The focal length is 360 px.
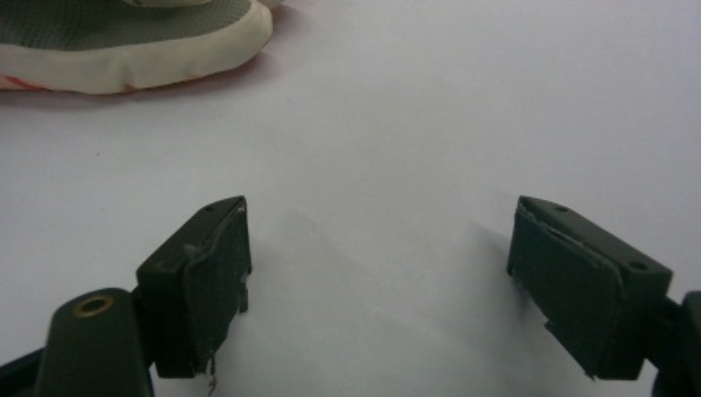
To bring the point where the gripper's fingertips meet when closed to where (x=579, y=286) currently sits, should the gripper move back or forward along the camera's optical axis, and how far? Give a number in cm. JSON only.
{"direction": "back", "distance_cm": 4.3}

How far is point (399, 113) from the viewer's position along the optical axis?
147mm

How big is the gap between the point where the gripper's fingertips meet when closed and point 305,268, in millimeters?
28

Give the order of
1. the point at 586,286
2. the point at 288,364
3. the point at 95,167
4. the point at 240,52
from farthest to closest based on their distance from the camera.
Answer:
the point at 240,52, the point at 95,167, the point at 288,364, the point at 586,286

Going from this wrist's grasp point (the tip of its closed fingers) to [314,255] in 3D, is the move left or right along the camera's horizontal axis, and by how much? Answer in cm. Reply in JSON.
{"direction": "left", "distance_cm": 2.0}

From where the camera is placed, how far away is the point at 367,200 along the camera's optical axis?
0.13m

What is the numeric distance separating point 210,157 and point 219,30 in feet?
0.17

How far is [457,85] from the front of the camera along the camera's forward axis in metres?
0.16

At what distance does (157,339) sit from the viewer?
2.49 inches

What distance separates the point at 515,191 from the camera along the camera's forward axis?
5.21 inches

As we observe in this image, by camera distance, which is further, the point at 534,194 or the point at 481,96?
the point at 481,96

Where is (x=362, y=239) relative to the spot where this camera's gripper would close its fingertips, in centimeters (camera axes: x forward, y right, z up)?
(0.8, -0.4, -0.7)

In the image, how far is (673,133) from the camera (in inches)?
5.90

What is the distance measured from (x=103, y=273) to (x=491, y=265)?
0.12 meters

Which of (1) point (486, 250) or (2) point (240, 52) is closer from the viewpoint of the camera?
(1) point (486, 250)

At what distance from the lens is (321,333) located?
0.11m

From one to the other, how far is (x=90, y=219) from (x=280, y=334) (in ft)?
0.25

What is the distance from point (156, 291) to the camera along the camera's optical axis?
61mm

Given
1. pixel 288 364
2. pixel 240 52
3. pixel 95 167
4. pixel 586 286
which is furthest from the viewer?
pixel 240 52

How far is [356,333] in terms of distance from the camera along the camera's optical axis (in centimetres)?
10.7

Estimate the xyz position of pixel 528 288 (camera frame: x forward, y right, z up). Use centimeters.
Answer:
(8.8, 4.4, -2.2)

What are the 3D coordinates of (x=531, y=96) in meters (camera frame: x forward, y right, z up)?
(0.155, 0.079, 0.044)

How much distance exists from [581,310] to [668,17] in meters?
0.20

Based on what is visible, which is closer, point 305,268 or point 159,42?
point 305,268

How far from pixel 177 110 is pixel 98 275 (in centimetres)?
6.8

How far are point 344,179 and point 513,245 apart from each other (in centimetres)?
6.1

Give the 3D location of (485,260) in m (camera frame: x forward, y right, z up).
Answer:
(0.119, 0.045, -0.021)
